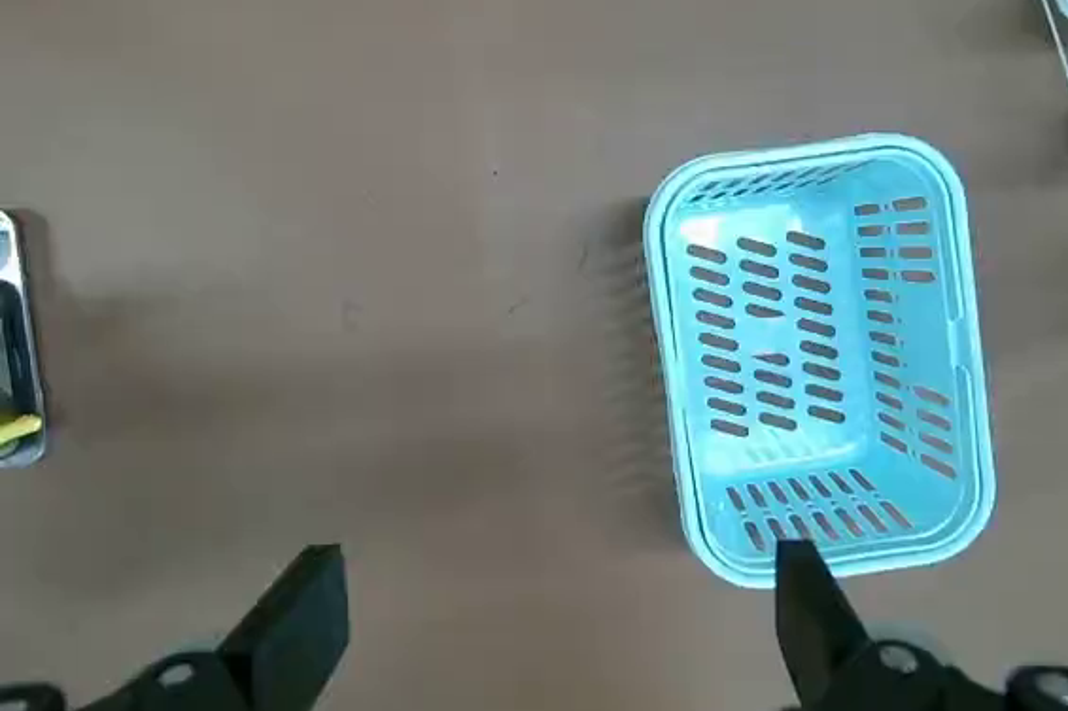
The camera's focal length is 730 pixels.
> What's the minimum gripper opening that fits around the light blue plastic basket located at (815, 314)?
The light blue plastic basket located at (815, 314): about 19.8cm.
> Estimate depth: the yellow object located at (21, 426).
Around 55.5cm.
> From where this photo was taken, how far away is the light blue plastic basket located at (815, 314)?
That's 59.8cm.
